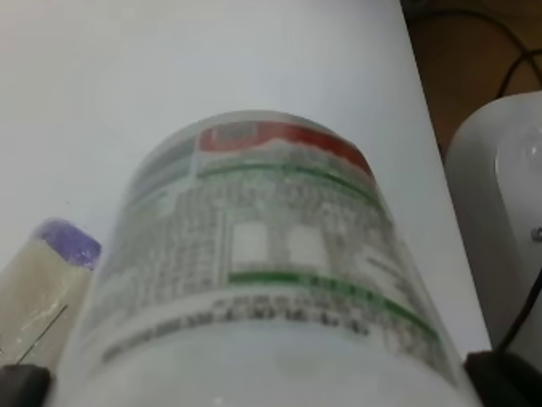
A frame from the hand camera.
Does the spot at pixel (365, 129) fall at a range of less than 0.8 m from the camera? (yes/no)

yes

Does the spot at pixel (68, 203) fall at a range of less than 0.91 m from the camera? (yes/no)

yes

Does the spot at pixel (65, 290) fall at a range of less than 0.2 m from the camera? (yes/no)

no

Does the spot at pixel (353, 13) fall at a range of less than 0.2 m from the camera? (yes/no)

no

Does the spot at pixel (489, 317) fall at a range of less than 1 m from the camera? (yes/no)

yes

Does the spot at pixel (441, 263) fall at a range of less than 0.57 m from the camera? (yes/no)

yes

